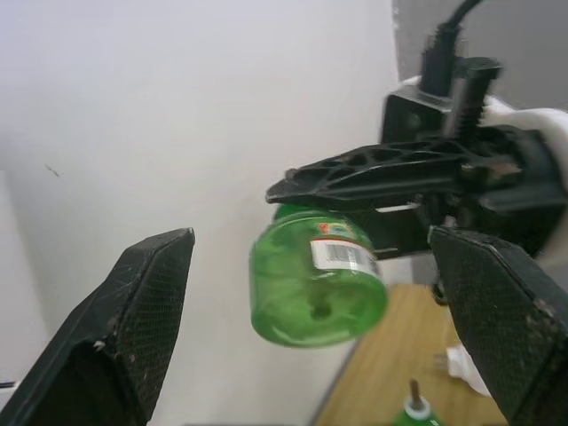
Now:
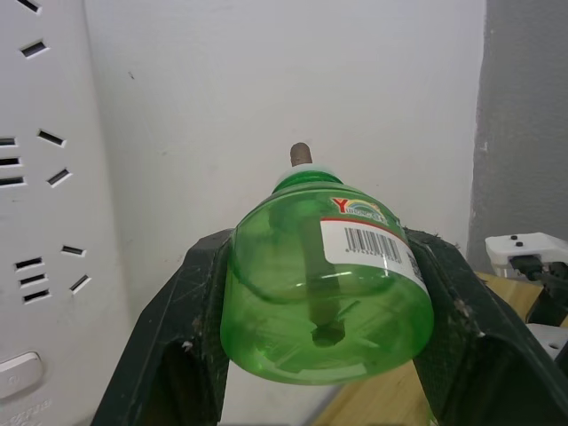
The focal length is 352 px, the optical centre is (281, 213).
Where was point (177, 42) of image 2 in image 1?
[101, 130]
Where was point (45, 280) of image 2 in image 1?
out of view
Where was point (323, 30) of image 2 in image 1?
[249, 91]
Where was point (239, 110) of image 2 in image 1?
[173, 184]
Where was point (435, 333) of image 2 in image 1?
on the gripper
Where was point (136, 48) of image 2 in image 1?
[55, 145]
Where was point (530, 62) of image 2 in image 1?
hidden
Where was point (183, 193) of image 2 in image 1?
hidden
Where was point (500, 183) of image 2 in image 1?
hidden
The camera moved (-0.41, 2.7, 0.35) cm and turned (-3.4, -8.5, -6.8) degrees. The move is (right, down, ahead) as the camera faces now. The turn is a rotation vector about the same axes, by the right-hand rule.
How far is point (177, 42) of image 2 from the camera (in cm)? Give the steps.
In image 1: (101, 130)
Lens distortion: small
Without the rotation = (101, 130) rotated by (3.4, 8.5, 6.8) degrees = (172, 96)
Parallax in y = 96 - 42 = 54 px
Pixels from centre = 96 - 213 = -117 px
Depth = (focal length × move down - pixels from centre × move ahead) / parallax = (352 × 2.7 - (-117) × 0.35) / 54 = (950.4 - (-40.95)) / 54 = 991.35 / 54 = 18.4 cm
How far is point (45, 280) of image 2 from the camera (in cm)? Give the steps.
In image 1: out of view, so can't triangulate
Depth by eye ≈ 12.3 cm
